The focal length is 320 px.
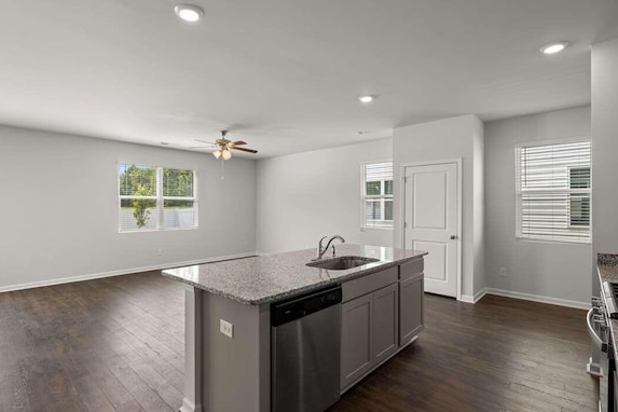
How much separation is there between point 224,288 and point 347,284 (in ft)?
2.95

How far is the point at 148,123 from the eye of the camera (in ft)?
16.0

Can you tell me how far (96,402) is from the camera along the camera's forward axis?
7.09 feet

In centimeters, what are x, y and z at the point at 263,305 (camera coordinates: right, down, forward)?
(-25, 54, 171)

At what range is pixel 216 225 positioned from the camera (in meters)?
7.91

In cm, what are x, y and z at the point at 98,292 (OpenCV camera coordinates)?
(-333, 137, 486)

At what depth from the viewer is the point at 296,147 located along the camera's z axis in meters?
7.04

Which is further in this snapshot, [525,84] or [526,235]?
[526,235]

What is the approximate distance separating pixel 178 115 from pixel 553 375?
5050mm

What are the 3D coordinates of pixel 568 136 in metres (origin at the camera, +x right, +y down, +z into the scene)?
(3.47, -0.93, 4.43)

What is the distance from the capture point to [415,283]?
3.20 m

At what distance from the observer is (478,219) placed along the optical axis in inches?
188

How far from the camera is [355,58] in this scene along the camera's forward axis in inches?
113

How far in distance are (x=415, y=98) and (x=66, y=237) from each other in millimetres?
6127

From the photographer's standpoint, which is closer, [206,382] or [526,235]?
[206,382]

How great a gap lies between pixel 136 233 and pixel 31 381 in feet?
14.3

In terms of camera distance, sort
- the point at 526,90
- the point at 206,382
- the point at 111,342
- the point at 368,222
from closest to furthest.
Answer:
1. the point at 206,382
2. the point at 111,342
3. the point at 526,90
4. the point at 368,222

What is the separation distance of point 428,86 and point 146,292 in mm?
4913

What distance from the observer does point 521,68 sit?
123 inches

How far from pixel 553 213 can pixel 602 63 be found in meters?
2.52

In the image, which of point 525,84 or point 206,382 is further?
point 525,84

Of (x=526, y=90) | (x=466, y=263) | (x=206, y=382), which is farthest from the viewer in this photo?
(x=466, y=263)

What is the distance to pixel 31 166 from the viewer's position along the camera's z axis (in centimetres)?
513
